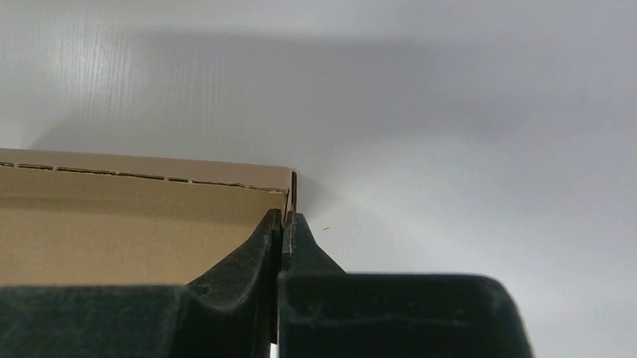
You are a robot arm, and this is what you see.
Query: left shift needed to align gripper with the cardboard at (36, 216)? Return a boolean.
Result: True
